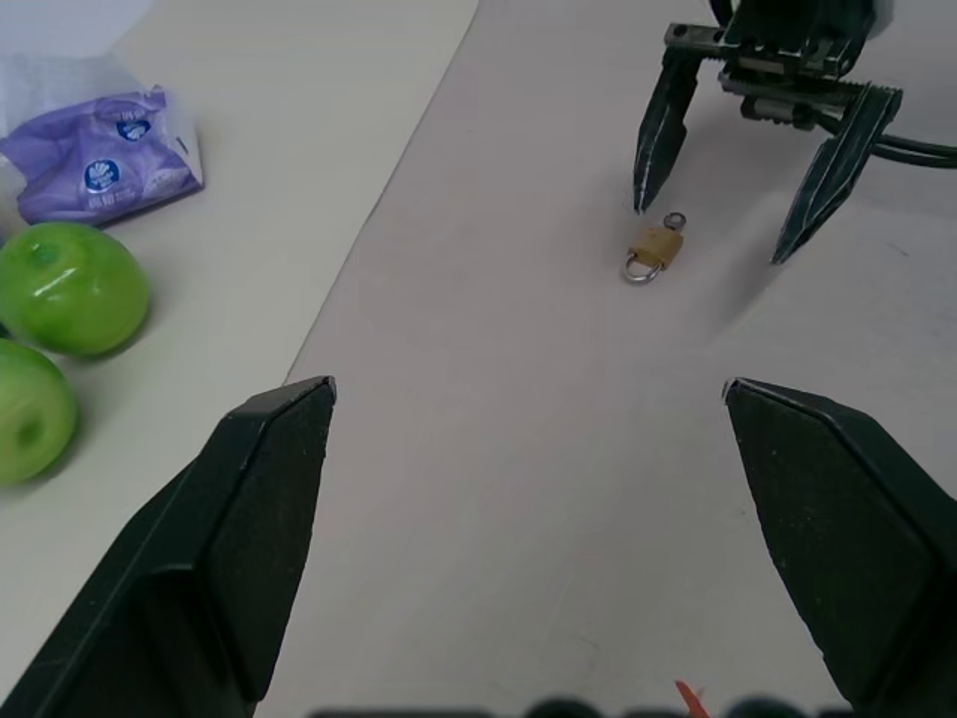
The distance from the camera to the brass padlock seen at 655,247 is 29 cm.
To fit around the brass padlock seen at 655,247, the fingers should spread 2 cm.
